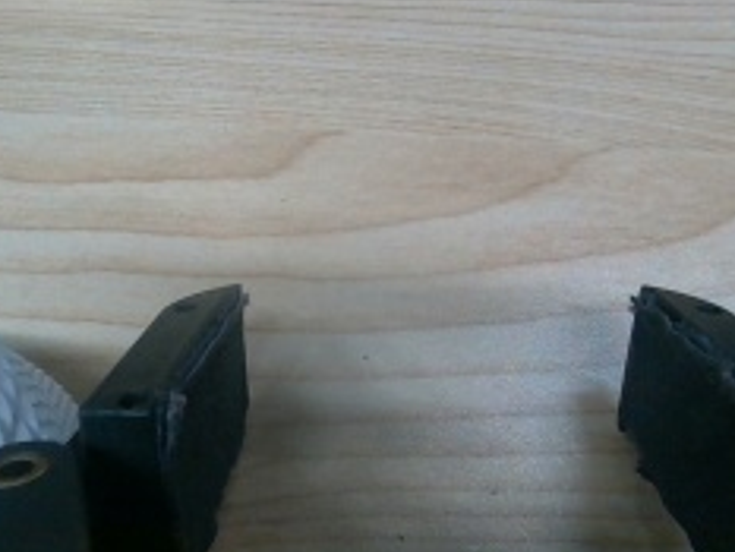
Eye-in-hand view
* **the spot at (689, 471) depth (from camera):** 0.076 m.
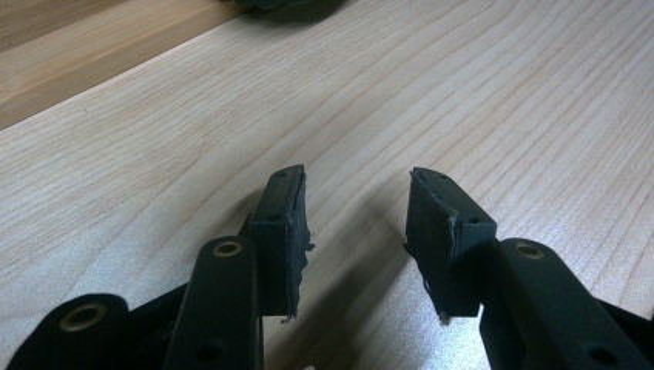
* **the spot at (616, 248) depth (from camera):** 0.116 m.
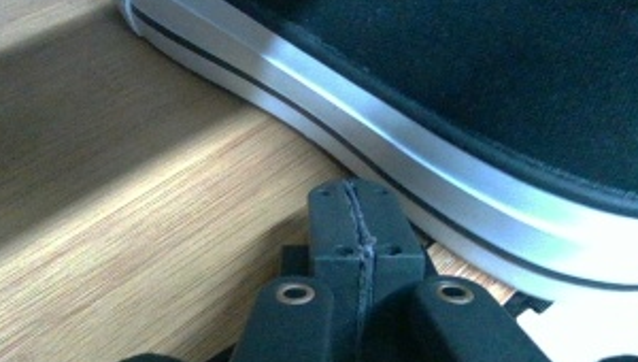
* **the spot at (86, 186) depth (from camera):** 0.121 m.
